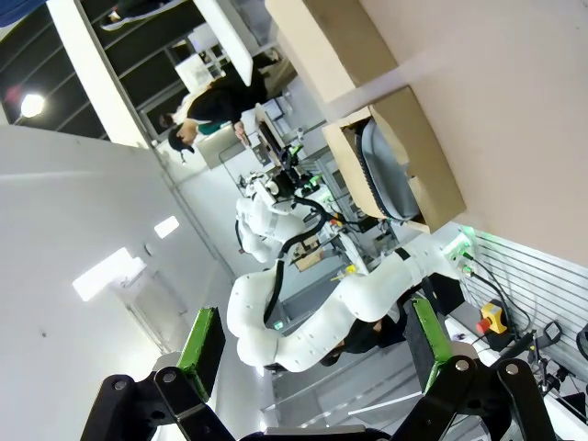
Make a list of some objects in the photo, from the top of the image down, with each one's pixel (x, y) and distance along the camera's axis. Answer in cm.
1. brown cardboard box: [336, 44], 45.8 cm
2. brown cardboard box: [400, 117], 49.3 cm
3. gray plastic object: [388, 179], 59.3 cm

